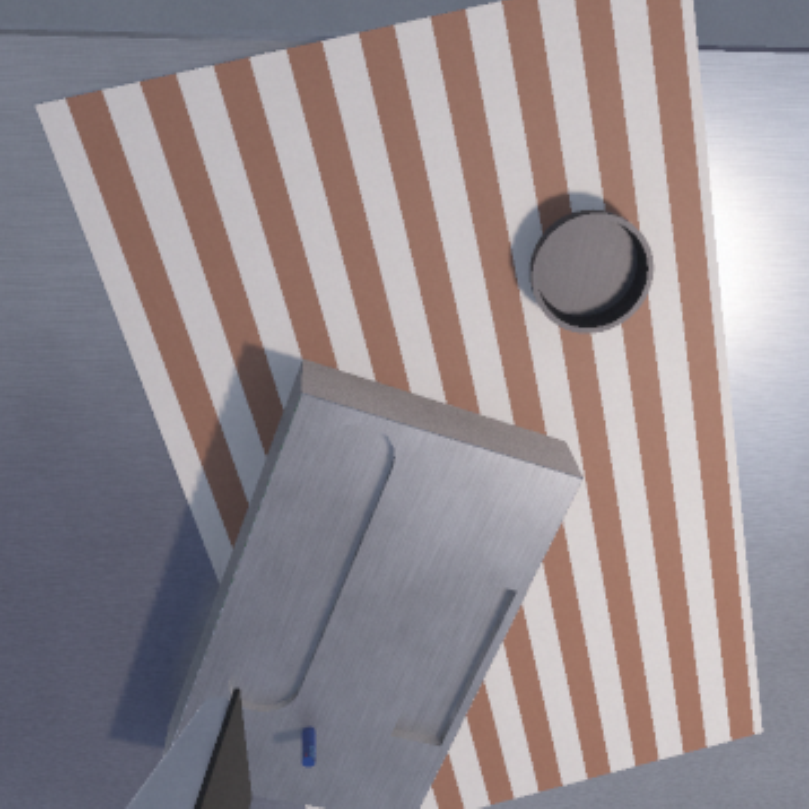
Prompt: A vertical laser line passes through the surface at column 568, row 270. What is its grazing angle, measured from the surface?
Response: 90 degrees

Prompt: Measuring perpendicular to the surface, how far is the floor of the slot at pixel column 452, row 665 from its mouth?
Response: 6 mm

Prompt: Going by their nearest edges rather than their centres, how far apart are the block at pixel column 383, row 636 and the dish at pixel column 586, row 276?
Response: 56 mm

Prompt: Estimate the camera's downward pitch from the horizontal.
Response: 65 degrees

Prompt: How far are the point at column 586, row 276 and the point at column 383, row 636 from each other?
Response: 190 mm

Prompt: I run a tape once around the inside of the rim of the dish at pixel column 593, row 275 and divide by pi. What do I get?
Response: 49 mm

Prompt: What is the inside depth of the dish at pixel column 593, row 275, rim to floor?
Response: 12 mm

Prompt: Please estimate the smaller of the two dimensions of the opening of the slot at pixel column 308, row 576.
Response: 33 mm

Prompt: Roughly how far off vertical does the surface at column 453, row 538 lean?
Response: 90 degrees

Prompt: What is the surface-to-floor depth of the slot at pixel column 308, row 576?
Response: 5 mm

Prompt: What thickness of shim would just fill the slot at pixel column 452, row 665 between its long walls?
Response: 27 mm

